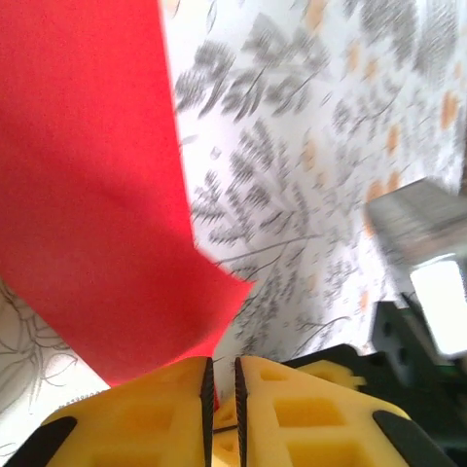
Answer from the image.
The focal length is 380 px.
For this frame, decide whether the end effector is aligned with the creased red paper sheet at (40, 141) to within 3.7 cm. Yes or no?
No.

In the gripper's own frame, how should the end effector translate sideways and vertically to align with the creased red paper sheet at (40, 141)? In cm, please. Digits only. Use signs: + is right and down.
-4.2, -5.4

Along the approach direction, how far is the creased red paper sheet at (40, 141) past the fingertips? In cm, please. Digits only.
1.5

